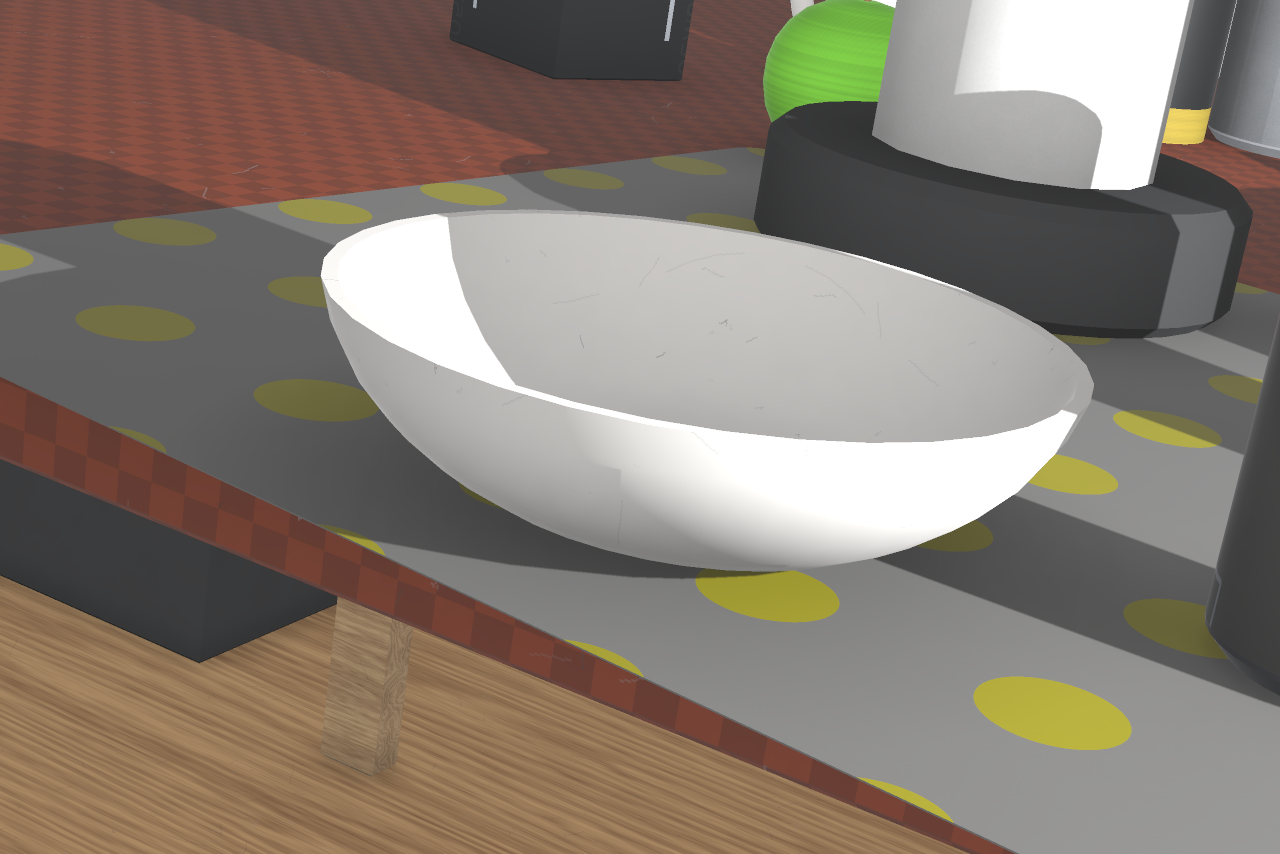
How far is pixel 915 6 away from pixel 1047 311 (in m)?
0.097

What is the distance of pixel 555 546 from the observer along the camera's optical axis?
385mm

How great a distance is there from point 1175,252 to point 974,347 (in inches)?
6.38

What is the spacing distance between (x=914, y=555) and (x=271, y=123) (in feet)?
1.152

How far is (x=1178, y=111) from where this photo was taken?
2.997 ft

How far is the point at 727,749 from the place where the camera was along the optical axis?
38.1 centimetres

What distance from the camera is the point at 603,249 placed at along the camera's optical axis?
1.524 feet

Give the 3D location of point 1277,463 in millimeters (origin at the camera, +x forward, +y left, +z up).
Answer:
(362, -107, -6)

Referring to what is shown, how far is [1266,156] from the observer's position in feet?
3.029

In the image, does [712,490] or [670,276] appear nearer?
[712,490]

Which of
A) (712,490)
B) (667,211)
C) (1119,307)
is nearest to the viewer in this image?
(712,490)

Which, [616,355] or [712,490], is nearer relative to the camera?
[712,490]

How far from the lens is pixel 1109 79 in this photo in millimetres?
587

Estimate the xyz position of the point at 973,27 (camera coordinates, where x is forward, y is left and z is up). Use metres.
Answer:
(0.587, -0.091, 0.109)

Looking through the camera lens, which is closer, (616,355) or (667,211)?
(616,355)

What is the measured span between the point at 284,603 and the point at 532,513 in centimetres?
187.3

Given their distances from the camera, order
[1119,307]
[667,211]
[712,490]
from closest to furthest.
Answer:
[712,490]
[1119,307]
[667,211]

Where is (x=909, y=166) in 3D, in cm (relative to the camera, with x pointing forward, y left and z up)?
(59.0, -7.4, 7.1)

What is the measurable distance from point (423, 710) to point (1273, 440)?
177.3 centimetres

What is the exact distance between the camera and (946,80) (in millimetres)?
596

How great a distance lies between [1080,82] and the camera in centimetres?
58.5

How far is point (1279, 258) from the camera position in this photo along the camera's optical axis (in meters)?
0.722

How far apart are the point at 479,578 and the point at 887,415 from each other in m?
0.113
